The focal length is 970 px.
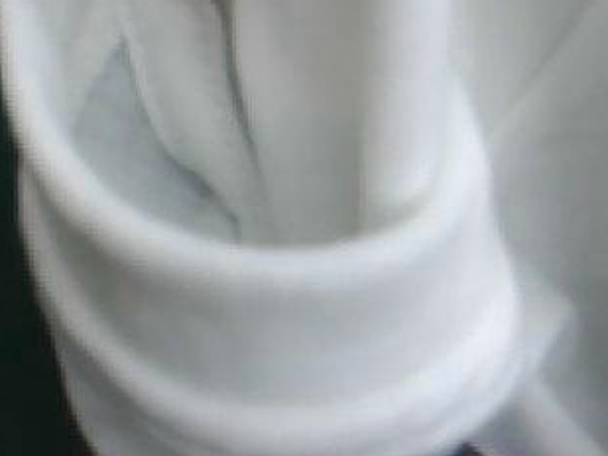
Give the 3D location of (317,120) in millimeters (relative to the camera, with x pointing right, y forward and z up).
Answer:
(1, 104, 11)

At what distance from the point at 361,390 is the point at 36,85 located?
4.7 cm

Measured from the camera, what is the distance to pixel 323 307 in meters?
0.100

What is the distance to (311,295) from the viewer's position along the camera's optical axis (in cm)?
9.9

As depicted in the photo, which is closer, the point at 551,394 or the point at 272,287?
the point at 272,287

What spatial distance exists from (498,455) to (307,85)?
52mm

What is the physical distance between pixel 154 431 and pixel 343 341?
2.2 cm

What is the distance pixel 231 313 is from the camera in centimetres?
9.8

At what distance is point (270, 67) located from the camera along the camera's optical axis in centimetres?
10.4

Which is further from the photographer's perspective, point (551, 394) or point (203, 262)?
point (551, 394)

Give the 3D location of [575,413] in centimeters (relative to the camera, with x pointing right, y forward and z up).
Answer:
(3.3, 12.6, -2.3)

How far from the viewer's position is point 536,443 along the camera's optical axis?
0.403 ft

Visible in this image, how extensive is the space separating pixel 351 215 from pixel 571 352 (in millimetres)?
36

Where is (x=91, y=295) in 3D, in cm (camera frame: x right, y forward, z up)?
(-2.2, 9.8, -0.7)

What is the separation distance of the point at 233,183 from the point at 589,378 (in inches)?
2.00

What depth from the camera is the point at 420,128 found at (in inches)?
4.02

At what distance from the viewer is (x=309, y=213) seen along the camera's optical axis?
106mm

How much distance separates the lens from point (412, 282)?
0.339 feet

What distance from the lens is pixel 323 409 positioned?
0.104 m
